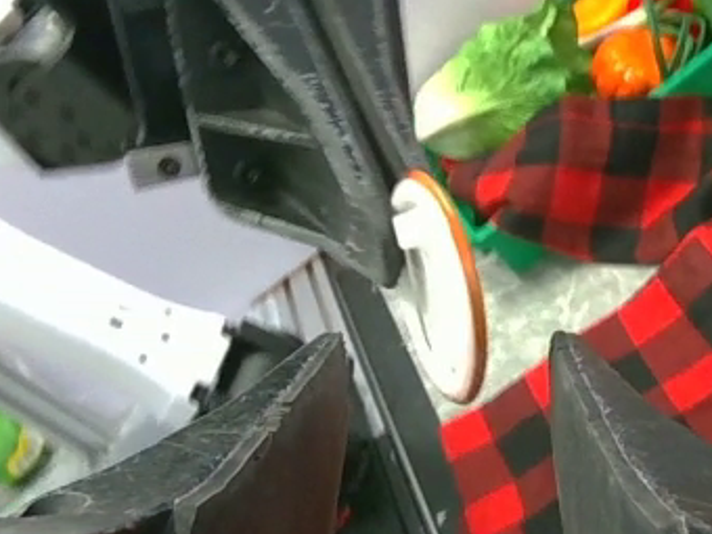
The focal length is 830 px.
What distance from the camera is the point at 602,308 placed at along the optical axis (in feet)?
1.871

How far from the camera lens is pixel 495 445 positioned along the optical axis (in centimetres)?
55.3

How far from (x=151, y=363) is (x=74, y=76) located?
0.254m

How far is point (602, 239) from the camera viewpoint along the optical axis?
0.596 meters

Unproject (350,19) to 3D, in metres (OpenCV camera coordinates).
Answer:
(-0.001, -0.054, 0.179)

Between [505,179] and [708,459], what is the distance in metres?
0.537

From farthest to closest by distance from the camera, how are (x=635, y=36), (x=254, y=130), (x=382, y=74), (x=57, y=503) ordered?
(x=635, y=36) > (x=254, y=130) > (x=382, y=74) > (x=57, y=503)

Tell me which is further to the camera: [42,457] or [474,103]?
[42,457]

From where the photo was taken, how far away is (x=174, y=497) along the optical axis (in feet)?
0.261

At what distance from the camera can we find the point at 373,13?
18.1cm

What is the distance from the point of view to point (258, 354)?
0.561 meters

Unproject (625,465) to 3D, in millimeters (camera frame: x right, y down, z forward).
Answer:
(28, 21, 82)

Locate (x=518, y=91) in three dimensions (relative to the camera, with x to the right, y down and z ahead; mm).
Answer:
(133, -145, 661)

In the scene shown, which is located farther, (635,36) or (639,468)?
(635,36)

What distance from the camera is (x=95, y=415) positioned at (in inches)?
34.46

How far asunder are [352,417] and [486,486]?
0.162m

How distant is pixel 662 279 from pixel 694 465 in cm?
48.8

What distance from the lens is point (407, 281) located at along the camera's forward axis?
0.525 feet

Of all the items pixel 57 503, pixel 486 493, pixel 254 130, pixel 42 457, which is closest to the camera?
pixel 57 503

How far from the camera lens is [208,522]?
0.078 m

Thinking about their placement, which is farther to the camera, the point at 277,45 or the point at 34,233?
the point at 34,233

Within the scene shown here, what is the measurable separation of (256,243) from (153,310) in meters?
0.317

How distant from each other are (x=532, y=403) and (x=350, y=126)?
0.422 meters
